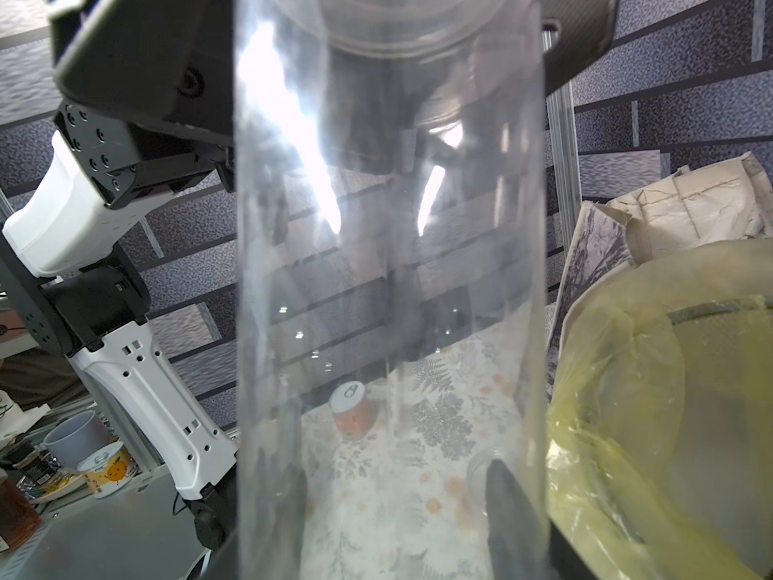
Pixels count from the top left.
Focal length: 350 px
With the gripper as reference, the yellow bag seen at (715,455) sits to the right.
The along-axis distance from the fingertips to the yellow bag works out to 0.115m.
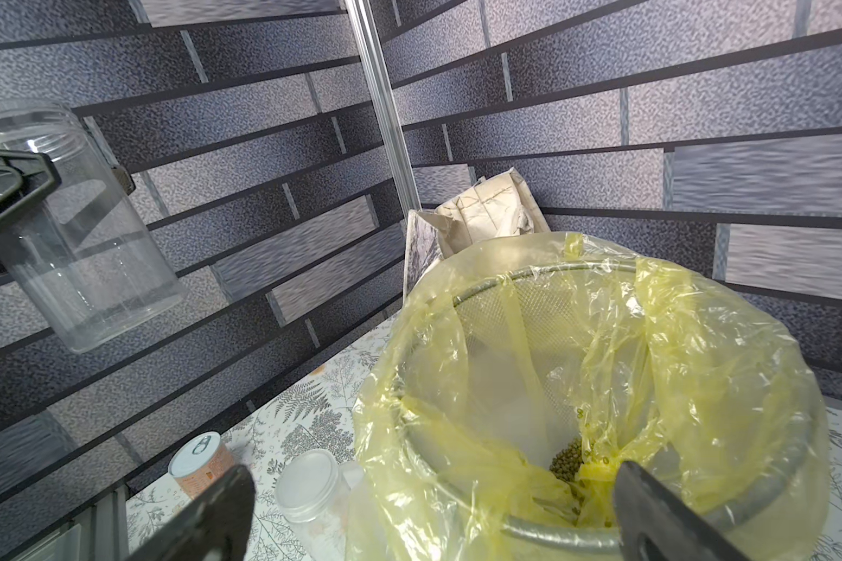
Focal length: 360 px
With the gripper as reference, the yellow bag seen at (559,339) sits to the right.
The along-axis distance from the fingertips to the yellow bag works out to 0.231m.
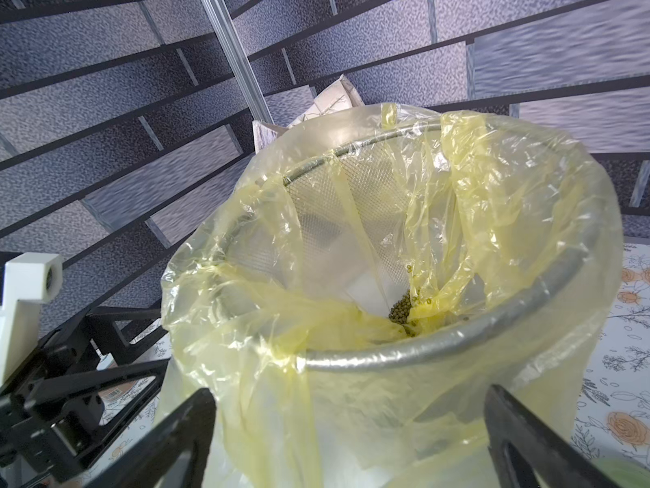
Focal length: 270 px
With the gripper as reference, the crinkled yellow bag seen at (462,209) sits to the right.
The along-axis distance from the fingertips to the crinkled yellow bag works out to 0.165m.
